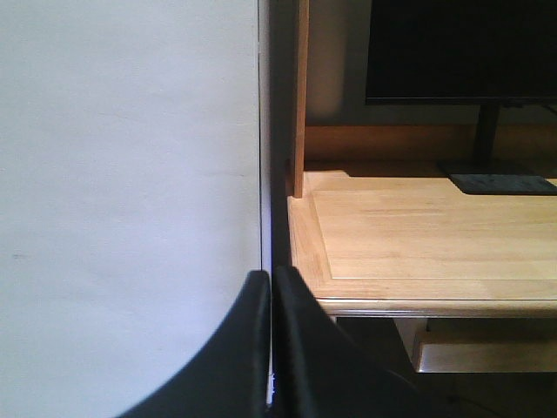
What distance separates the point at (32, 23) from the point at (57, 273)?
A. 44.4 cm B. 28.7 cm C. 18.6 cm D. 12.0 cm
A.
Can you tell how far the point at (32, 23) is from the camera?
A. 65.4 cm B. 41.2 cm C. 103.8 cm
A.
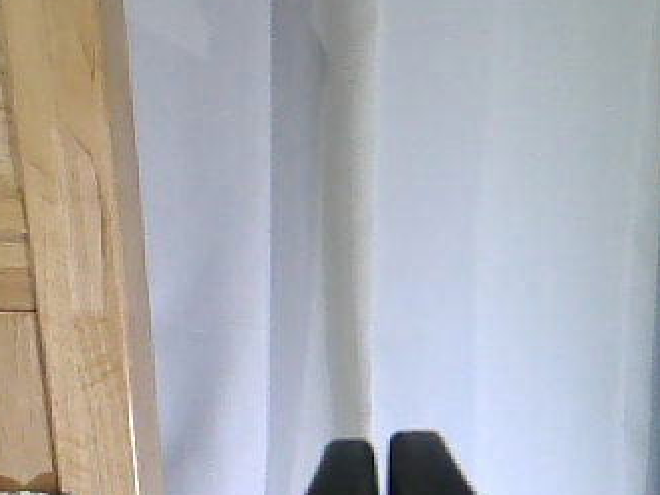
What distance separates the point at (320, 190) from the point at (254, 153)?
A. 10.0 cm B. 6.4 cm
B.
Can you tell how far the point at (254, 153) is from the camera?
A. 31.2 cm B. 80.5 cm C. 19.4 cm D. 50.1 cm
B.
